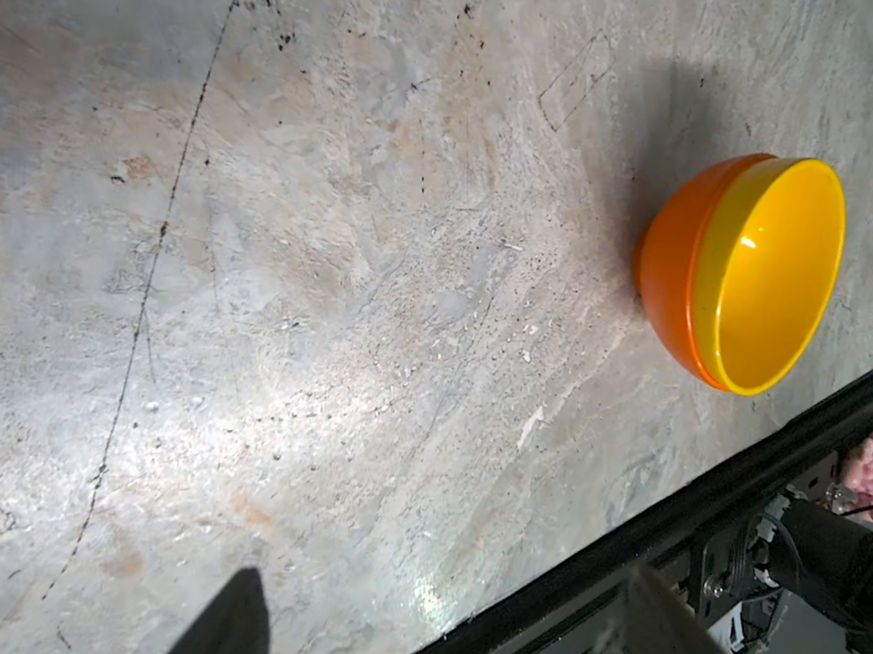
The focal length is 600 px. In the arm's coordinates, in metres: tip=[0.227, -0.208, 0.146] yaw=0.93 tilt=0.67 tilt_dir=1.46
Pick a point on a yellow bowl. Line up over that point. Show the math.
Yellow bowl: at (770, 253)
Going straight down, the gripper lands at: (205, 359)
Offset right in the image ≈ 0.287 m
Offset up in the image ≈ 0.016 m
Image right, in the arm's axes = (cos(yaw), sin(yaw)) = (cos(0.93), sin(0.93)) = (0.598, 0.802)
Image up, in the arm's axes = (-sin(yaw), cos(yaw)) = (-0.802, 0.598)
Move = offset right × image right + offset up × image up = 0.287 × (0.598, 0.802) + 0.016 × (-0.802, 0.598) = (0.159, 0.240) m
Goal = tip + move = (0.227, -0.208) + (0.159, 0.240) = (0.386, 0.032) m
Length of the move = √(0.159² + 0.240²) = 0.288 m
Lined up already (within 0.02 m)? 0.288 ≥ 0.02, so no
